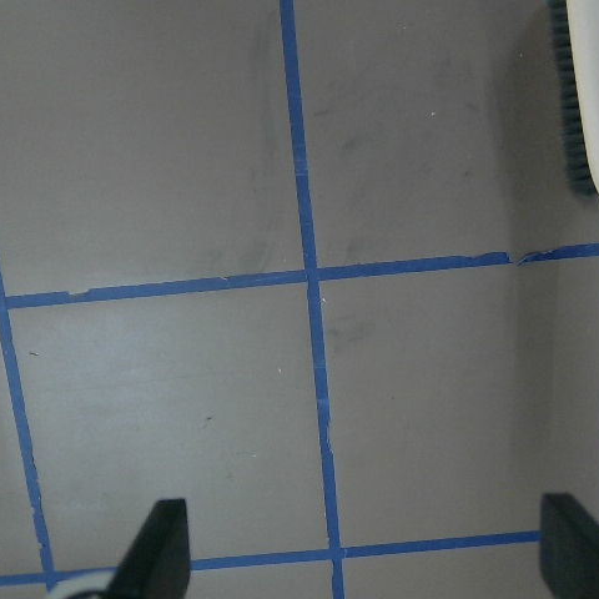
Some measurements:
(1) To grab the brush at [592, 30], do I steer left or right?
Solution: right
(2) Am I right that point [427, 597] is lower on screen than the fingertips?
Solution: yes
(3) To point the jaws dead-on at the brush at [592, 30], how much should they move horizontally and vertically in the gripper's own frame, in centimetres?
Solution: 16 centimeters to the right, 21 centimeters up
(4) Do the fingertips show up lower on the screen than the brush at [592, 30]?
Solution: yes
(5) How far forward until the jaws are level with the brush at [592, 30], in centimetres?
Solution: 23 centimeters
